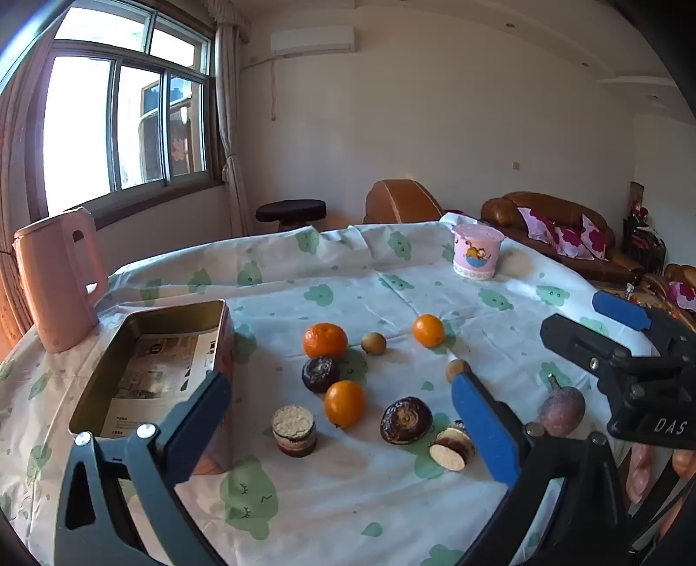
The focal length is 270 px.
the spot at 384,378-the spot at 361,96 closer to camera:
the spot at 384,378
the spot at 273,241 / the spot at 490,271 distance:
41 cm
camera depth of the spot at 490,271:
44 cm
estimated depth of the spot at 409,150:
219 cm
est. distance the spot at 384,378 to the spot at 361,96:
260 cm
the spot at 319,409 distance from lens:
22 cm
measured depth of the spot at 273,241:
47 cm
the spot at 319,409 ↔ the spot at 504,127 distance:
308 cm
